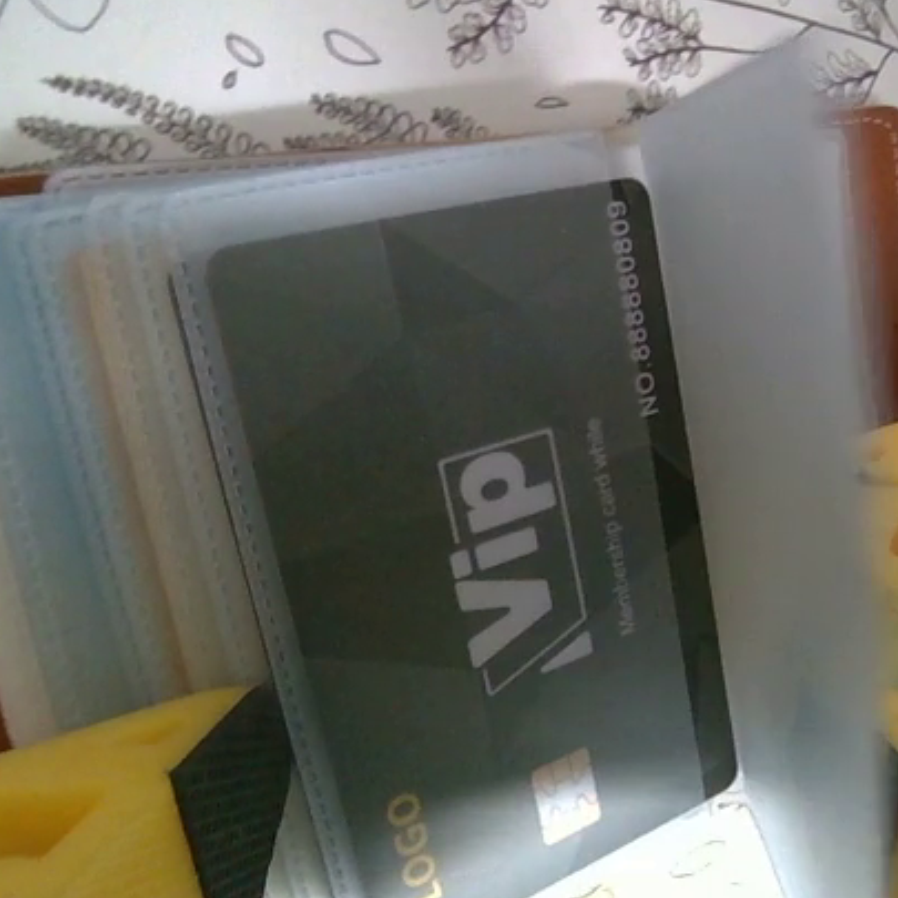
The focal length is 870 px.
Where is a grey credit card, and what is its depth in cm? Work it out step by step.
Location: (455, 380)
Edge pixels: (423, 212), (539, 890)
Span in the image = √((539 - 423)² + (890 - 212)²) = 688 px
Actual span ≈ 8.5 cm
Distance from the camera = focal length · actual span / span in the image = 870 · 8.5 / 688 = 10.7 cm
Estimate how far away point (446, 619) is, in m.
0.099
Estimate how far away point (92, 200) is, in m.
0.091
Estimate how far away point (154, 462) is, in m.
0.091
